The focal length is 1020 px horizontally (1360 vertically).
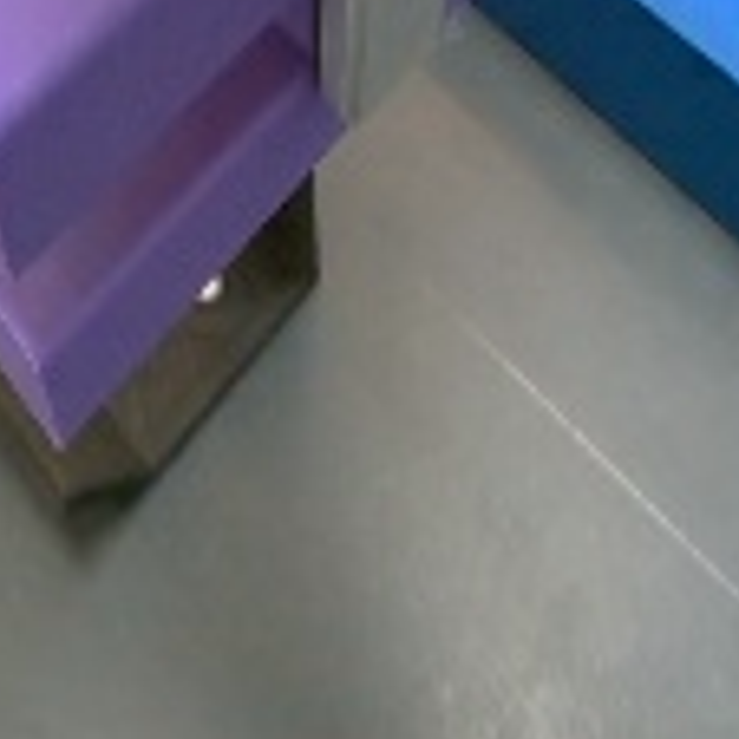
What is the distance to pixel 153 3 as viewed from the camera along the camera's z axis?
10.8 centimetres

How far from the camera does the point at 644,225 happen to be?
36.3cm

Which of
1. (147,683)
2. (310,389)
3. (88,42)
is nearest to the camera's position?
(88,42)

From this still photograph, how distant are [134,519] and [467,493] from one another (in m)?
0.104

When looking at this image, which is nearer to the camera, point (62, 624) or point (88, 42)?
point (88, 42)

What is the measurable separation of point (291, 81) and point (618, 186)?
246 mm

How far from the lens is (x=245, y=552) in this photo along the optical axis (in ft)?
1.045

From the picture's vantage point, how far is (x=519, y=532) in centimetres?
32.3

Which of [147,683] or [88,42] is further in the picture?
[147,683]

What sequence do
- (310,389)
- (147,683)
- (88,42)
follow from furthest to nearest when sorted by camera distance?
(310,389) → (147,683) → (88,42)

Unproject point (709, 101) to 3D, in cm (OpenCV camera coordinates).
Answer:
(10.9, -6.5, 33.5)

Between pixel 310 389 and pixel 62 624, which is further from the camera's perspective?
pixel 310 389

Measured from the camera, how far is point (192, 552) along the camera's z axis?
1.043ft

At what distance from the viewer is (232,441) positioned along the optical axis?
13.02 inches

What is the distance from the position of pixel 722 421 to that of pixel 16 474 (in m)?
0.224

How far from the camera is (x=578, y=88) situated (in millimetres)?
378

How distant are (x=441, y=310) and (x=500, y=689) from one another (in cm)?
9.4

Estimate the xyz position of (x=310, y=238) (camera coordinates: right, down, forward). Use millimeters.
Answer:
(-20, -32, 332)

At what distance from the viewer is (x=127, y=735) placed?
0.980 feet

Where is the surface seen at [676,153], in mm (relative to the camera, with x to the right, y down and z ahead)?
(105, -57, 359)

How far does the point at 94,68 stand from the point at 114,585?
0.226 meters

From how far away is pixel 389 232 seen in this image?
0.361 metres
